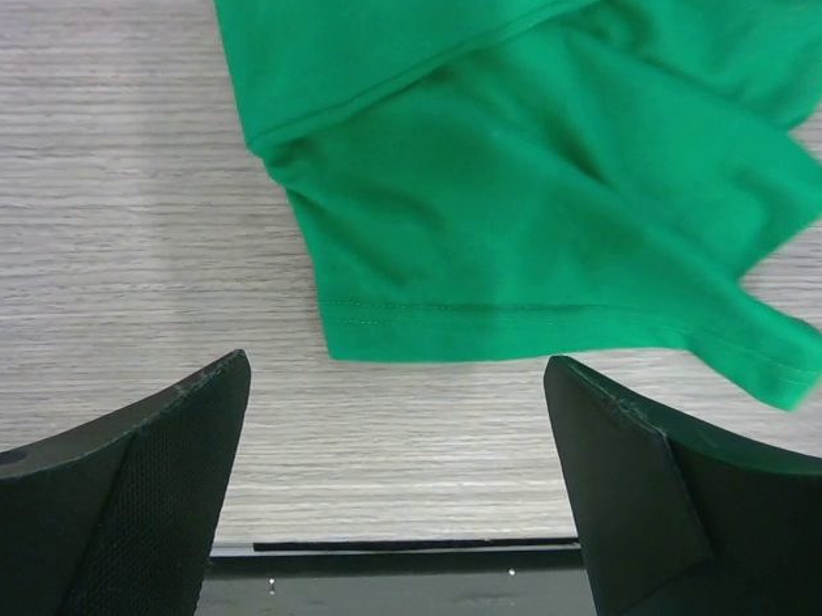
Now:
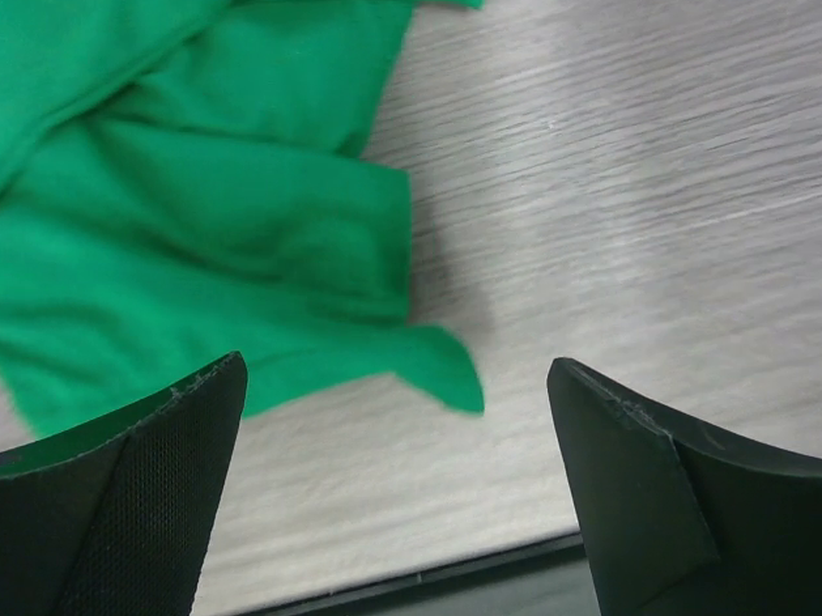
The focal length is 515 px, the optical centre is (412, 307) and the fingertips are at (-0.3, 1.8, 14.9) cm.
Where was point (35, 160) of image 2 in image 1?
[517, 41]
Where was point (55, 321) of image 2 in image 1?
[397, 211]
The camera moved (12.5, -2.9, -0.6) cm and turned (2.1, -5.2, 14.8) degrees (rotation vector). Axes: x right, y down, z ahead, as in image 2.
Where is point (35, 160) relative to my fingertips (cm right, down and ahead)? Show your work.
Same point in image 1: (517, 41)
Lens distortion: small
With the camera's turn undone = (517, 41) rotated by (-2.1, 5.2, -14.8) degrees = (494, 36)
Shift in x = 494 - 35 = 459 px
Pixels from centre = 494 - 412 = 82 px
Depth = (focal length · move right - pixels from centre · move ahead) / shift = (515 · 12.5 - 82 · (-0.6)) / 459 = (6437.5 - (-49.2)) / 459 = 6486.7 / 459 = 14.1 cm
Right of the camera ≈ -10.5 cm
Down from the camera ≈ -4.1 cm
Offset = (right, down, depth) - fingertips = (-10.5, -4.1, 14.1) - (-0.3, 1.8, 14.9) = (-10.2, -5.9, -0.8) cm
Between the fingers? no
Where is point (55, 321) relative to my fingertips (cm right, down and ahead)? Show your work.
Same point in image 1: (397, 211)
Lens distortion: small
With the camera's turn undone = (397, 211) rotated by (-2.1, 5.2, -14.8) degrees = (422, 231)
Shift in x = 422 - 55 = 367 px
Pixels from centre = 422 - 412 = 10 px
Depth = (focal length · move right - pixels from centre · move ahead) / shift = (515 · 12.5 - 10 · (-0.6)) / 367 = (6437.5 - (-6)) / 367 = 6443.5 / 367 = 17.6 cm
Right of the camera ≈ -12.4 cm
Down from the camera ≈ 0.5 cm
Offset = (right, down, depth) - fingertips = (-12.4, 0.5, 17.6) - (-0.3, 1.8, 14.9) = (-12.1, -1.3, 2.7) cm
Between the fingers? no
